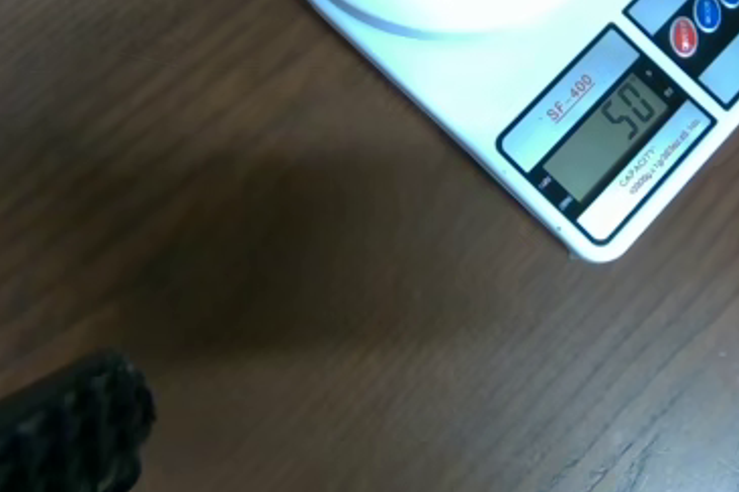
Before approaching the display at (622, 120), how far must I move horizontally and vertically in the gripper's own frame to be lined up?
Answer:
6.1 cm right, 2.3 cm down
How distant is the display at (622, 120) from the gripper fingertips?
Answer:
Around 17.1 cm
